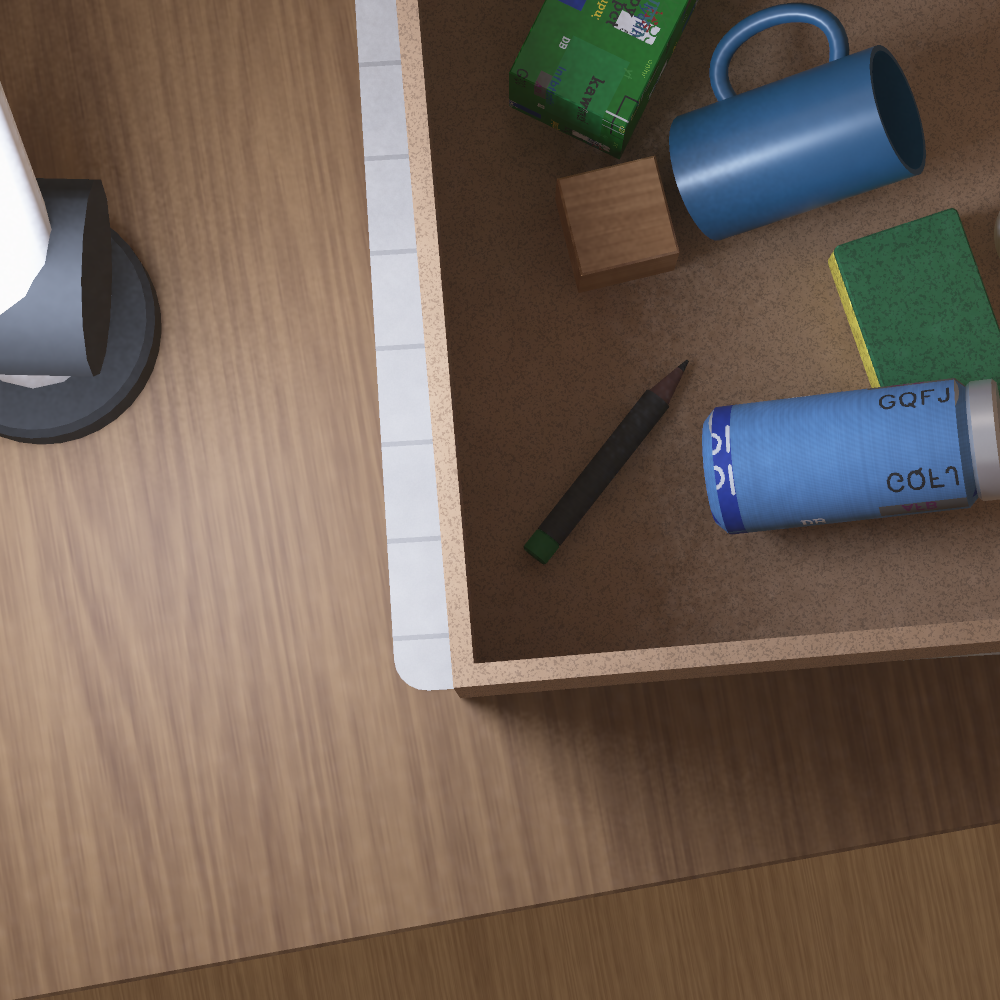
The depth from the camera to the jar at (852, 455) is 1.4 m.
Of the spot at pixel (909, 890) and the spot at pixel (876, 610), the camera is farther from the spot at pixel (909, 890).
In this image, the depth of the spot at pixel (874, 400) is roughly 1.4 m.
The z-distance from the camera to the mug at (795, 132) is 1.4 m.
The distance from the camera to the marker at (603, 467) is 1.4 m.
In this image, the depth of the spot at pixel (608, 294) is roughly 1.5 m.
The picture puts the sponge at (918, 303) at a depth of 1.4 m.
